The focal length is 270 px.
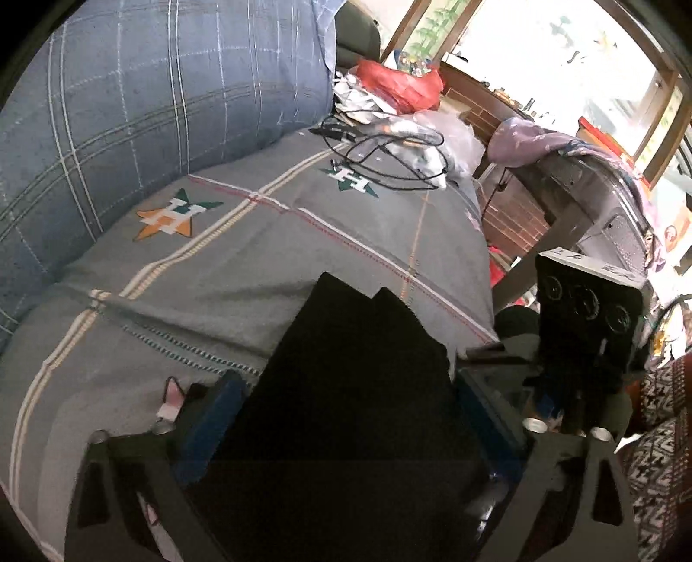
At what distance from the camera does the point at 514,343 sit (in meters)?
0.181

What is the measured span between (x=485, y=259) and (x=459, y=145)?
0.344 m

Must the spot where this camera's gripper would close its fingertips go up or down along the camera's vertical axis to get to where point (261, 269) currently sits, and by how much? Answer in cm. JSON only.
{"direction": "up", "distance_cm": 5.8}

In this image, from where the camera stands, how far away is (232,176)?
12.77 inches

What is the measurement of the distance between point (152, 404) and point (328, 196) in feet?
1.019

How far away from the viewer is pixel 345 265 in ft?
0.899

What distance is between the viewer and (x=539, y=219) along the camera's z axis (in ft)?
3.870

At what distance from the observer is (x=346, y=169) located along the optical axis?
1.378 feet

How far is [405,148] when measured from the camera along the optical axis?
22.30 inches

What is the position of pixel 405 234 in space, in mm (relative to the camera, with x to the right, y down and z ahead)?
(76, -84, 359)

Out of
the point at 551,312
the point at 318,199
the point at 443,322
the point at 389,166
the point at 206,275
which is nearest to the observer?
the point at 551,312

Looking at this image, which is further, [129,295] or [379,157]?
[379,157]

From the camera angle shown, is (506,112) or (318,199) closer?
(318,199)

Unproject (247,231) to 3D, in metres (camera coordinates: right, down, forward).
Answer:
(-0.104, -0.065, 0.256)

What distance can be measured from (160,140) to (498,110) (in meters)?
1.316

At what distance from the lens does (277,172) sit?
35.7cm

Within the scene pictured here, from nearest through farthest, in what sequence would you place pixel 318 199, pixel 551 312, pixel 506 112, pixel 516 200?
pixel 551 312, pixel 318 199, pixel 506 112, pixel 516 200

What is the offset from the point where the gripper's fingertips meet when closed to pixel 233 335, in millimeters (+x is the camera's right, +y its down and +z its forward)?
(-84, -6, 51)

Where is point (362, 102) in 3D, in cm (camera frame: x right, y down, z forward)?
(3.4, -51.4, 58.2)

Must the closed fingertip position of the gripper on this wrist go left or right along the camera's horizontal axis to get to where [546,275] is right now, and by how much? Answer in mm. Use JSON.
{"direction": "right", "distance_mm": 128}

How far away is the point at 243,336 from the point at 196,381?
0.049 metres

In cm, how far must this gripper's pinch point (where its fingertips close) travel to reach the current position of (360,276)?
15.3

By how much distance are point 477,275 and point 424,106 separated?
563mm

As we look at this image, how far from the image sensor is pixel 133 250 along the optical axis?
0.200 metres

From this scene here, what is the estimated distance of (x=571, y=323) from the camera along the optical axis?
0.413 ft

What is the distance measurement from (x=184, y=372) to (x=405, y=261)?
26.4 centimetres

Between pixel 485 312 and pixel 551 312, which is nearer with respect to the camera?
pixel 551 312
